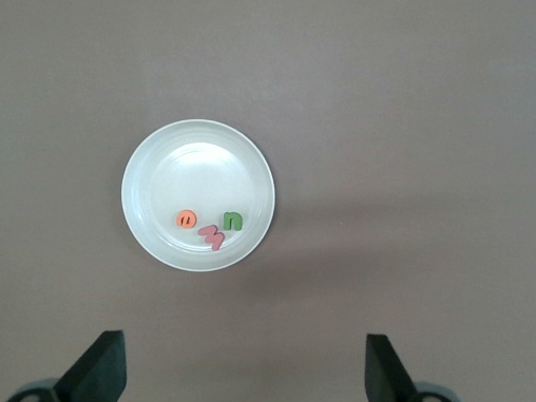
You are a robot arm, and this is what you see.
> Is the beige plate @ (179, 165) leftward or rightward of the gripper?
Left.
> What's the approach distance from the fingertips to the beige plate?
15.2 in.
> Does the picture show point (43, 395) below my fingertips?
Yes.
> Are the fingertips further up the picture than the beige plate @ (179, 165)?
No.
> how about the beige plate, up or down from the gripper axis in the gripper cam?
Up.
